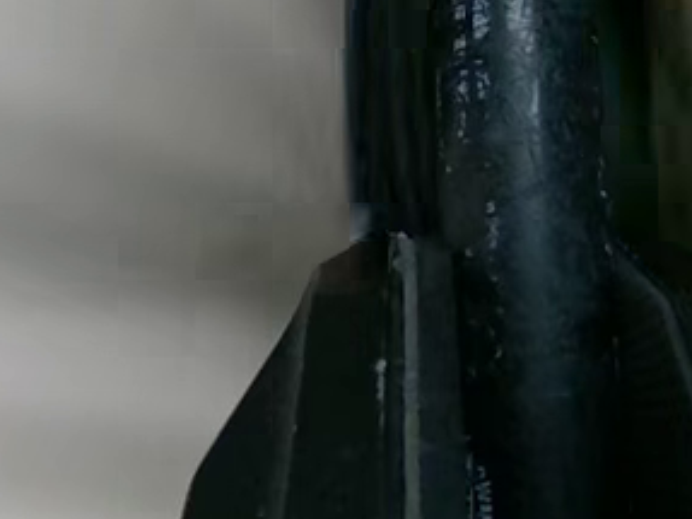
[request] Please tell me the depth of the surface at <497, 365> as seen from the camera. [metres]
[reply] It's about 0.083 m away.
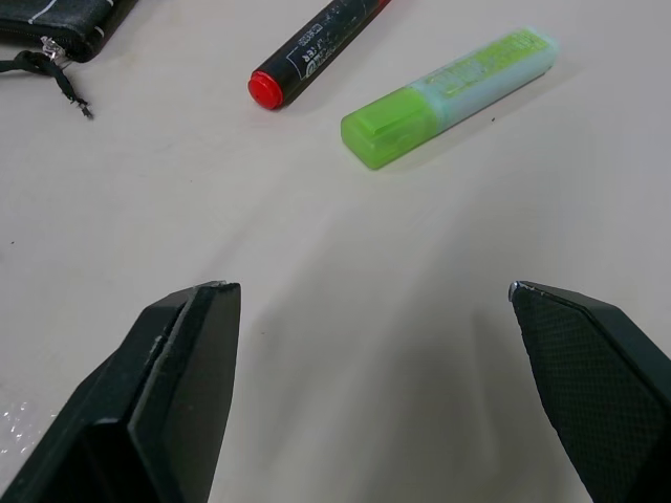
[request] Please tell me the depth of the surface at <368, 216> as seen from the camera. [metres]
[reply] It's about 0.150 m away.
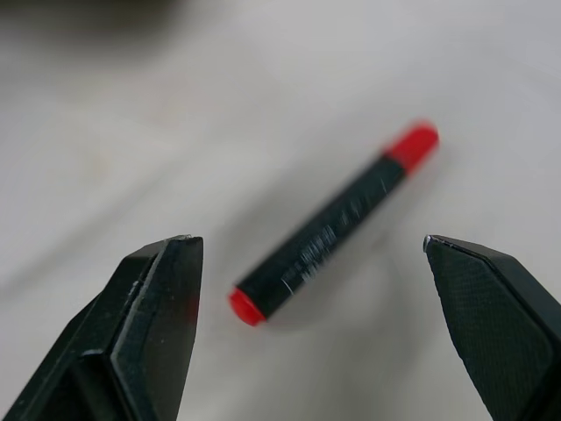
[request] Please tell me the depth of the surface at <335, 292> as seen from the camera. [metres]
[reply] It's about 0.132 m away.
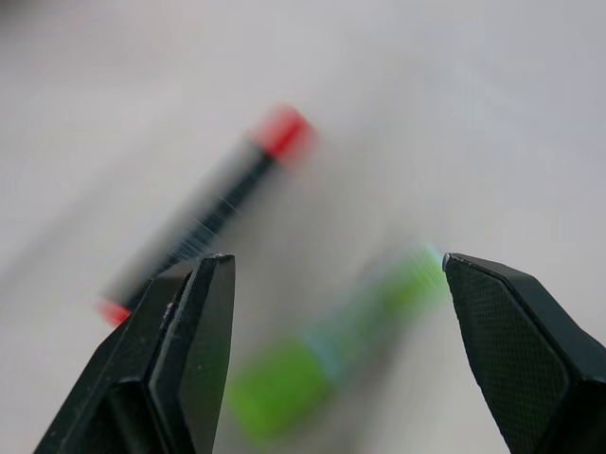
[request] Please tell me the depth of the surface at <313, 343> as seen from the camera. [metres]
[reply] It's about 0.137 m away.
